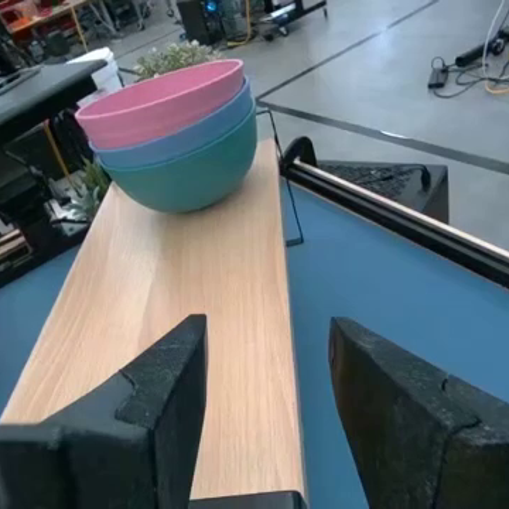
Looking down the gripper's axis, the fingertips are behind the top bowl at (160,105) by 26.8 cm.
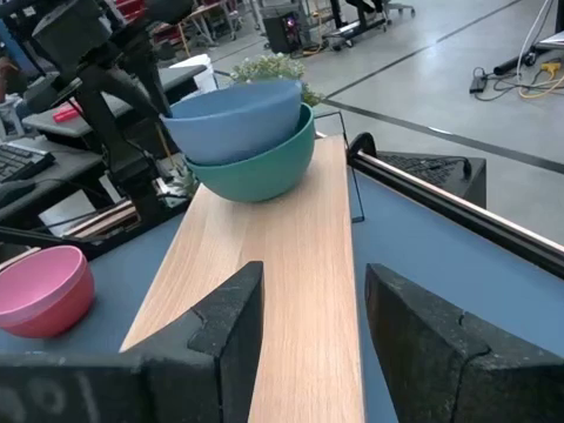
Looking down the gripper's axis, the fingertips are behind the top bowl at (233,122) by 27.3 cm.
